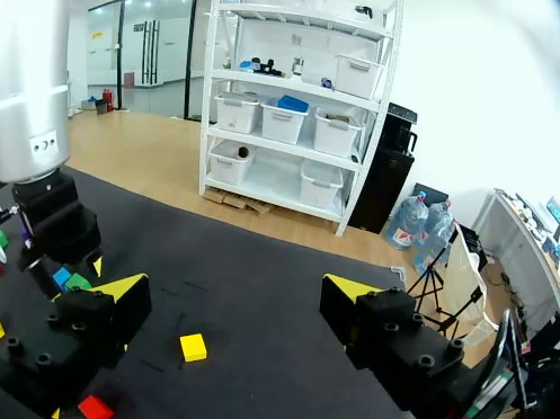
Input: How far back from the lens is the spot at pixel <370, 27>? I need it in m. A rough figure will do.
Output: 1.0
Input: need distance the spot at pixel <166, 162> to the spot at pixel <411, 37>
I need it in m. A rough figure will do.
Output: 2.6
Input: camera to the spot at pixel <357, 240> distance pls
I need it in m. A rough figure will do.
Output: 1.8
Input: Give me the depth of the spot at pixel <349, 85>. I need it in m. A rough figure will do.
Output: 1.2
